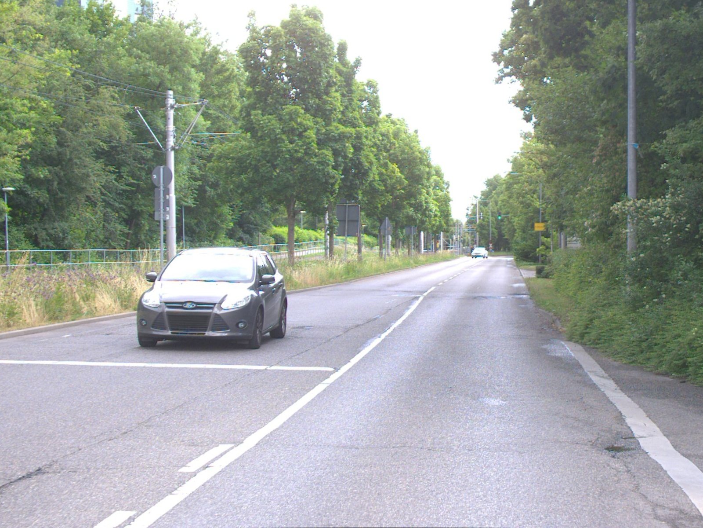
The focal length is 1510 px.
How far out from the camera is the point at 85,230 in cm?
7503

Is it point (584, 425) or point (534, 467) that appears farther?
point (584, 425)

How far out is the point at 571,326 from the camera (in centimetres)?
2938

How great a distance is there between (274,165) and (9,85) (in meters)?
13.6

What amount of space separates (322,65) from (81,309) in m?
29.8

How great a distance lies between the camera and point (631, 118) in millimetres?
24928

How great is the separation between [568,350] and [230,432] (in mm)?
11981

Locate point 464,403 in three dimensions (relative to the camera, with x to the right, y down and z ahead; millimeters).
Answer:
(1128, 1386, 15078)

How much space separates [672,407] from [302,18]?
44.0 m

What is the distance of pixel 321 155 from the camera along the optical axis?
186 feet

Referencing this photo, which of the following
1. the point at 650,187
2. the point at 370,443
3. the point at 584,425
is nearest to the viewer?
the point at 370,443

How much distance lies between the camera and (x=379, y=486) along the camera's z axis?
9.78 m

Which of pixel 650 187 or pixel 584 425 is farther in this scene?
pixel 650 187

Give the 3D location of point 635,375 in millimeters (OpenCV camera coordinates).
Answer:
(3566, 1395, 18836)

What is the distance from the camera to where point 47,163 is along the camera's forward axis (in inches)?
2878

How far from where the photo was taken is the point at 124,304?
32194mm

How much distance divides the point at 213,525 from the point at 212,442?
11.5ft

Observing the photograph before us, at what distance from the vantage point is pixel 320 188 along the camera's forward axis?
5714cm

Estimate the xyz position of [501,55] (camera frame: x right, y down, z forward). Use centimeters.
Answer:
(520, -718, 5223)

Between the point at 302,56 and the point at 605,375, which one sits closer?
the point at 605,375

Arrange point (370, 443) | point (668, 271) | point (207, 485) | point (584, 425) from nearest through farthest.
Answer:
point (207, 485), point (370, 443), point (584, 425), point (668, 271)

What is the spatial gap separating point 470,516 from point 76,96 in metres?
68.4

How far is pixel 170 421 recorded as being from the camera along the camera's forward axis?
13.4 metres
